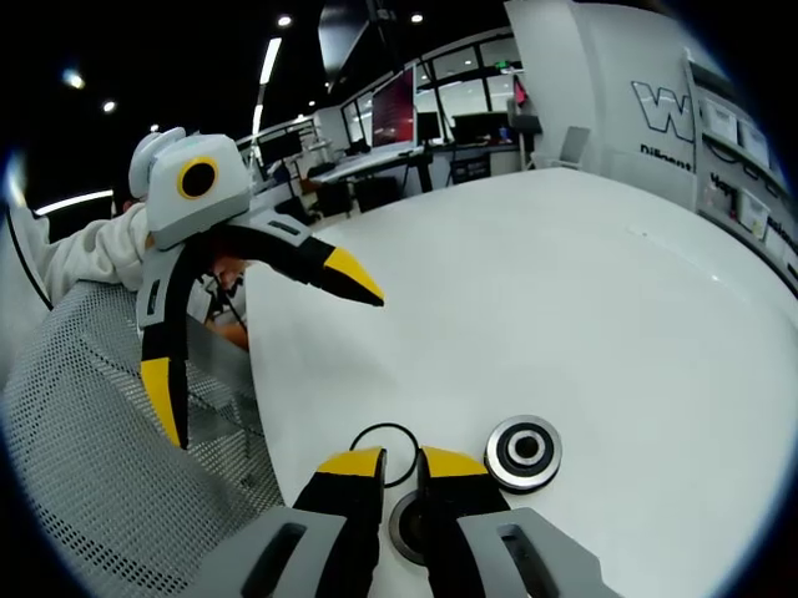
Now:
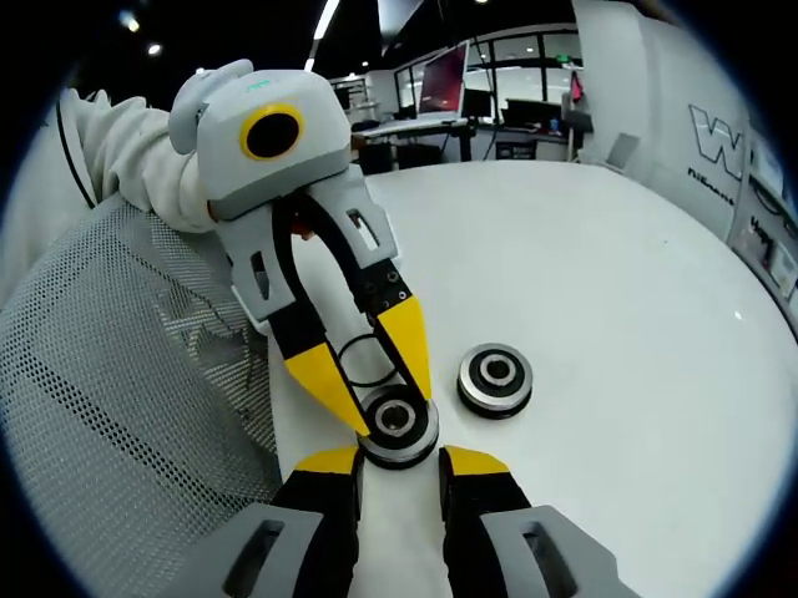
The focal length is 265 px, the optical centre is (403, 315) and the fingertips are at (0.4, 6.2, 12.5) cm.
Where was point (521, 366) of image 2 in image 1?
[550, 438]
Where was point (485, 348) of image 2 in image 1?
[510, 423]
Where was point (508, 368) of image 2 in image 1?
[536, 443]
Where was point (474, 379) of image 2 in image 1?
[503, 462]
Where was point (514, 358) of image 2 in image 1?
[541, 430]
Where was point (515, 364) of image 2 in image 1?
[543, 437]
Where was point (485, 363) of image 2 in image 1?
[513, 442]
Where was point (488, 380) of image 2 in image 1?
[518, 462]
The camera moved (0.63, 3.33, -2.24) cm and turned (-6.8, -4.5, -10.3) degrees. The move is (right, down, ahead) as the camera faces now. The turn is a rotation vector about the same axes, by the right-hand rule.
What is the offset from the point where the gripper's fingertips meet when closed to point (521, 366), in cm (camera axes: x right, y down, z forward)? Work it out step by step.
Match in image 1: (550, 438)
Lens distortion: too large to triangulate
Depth by eye ≈ 13.3 cm
Right of the camera ≈ 6.5 cm
Down from the camera ≈ 2.8 cm
From the fingertips = (right, down, depth) - fingertips = (6.5, 2.8, 13.3) - (0.4, 6.2, 12.5) = (6.1, -3.4, 0.8) cm
Between the fingers? no
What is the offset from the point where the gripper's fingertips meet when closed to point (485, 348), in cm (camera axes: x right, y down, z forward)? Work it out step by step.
Match in image 1: (510, 423)
Lens distortion: too large to triangulate
Depth by eye ≈ 14.9 cm
Right of the camera ≈ 4.8 cm
Down from the camera ≈ 1.9 cm
From the fingertips = (right, down, depth) - fingertips = (4.8, 1.9, 14.9) - (0.4, 6.2, 12.5) = (4.4, -4.3, 2.4) cm
Between the fingers? no
